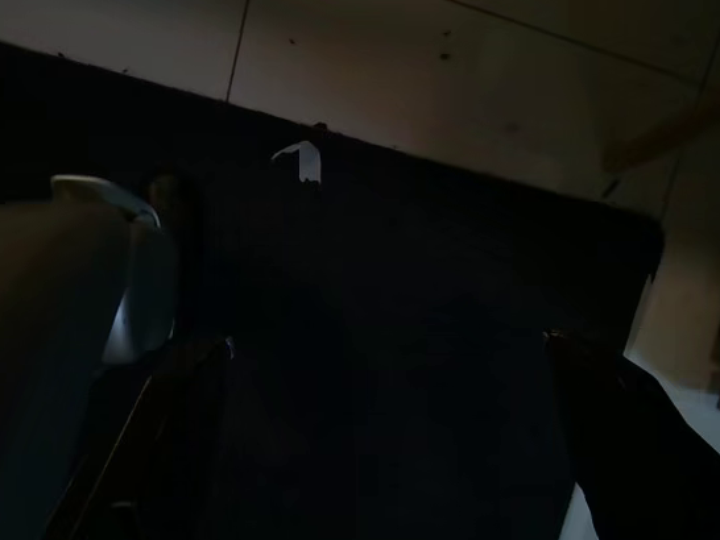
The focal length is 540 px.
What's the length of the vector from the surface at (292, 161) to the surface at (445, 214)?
18.7 centimetres
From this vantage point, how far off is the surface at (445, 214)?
62.6 centimetres
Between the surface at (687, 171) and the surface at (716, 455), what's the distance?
68.8 centimetres
